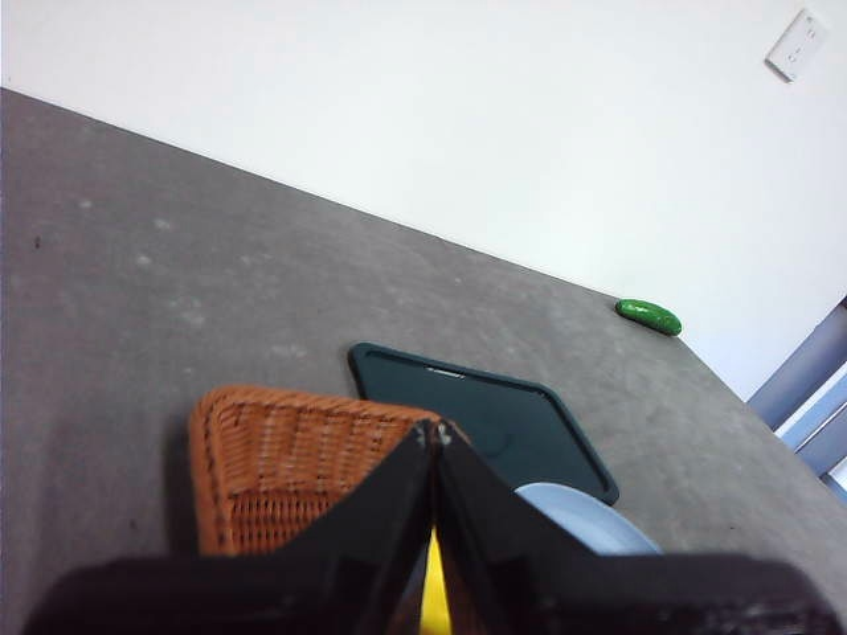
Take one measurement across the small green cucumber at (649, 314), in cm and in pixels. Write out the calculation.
True size ≈ 14.1 cm
Edge pixels: (617, 301), (682, 329)
Size in the image = √((682 − 617)² + (329 − 301)²) = 71 px
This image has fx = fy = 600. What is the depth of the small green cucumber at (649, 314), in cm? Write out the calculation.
Distance = focal length × true size ÷ size in the image = 600 × 14.1 ÷ 71 = 119.2 cm
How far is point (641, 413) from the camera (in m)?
0.80
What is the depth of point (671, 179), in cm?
100.5
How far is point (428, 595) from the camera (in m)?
0.32
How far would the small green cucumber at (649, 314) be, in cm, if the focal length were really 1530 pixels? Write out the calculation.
Distance = focal length × true size ÷ size in the image = 1530 × 14.1 ÷ 71 = 303.8 cm
